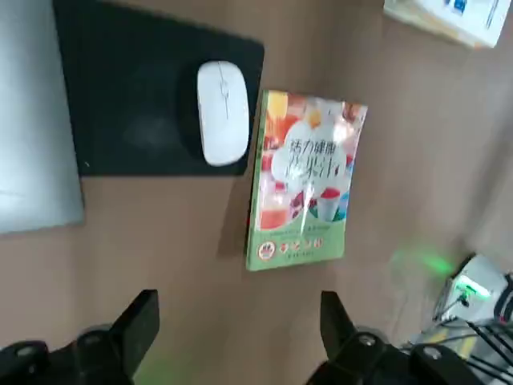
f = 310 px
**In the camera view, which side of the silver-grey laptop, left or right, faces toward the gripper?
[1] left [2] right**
2

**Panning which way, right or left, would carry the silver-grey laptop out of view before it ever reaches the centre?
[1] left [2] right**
2

